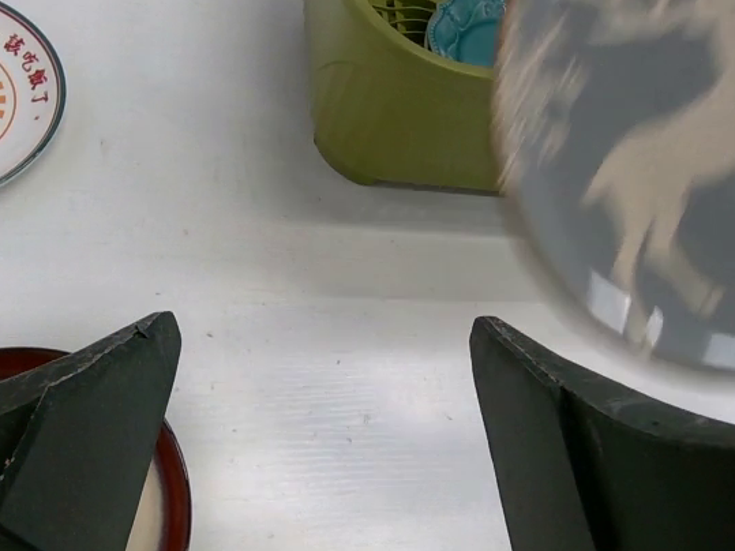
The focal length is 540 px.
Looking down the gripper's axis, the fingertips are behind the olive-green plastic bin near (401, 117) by 9.0 in.
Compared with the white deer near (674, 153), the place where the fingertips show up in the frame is lower.
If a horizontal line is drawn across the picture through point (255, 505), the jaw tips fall above it.
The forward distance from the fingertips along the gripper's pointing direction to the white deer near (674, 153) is 2.0 in.
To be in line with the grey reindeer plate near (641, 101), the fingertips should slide 3.8 in to the right.
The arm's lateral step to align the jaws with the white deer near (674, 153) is 4.3 in to the right.
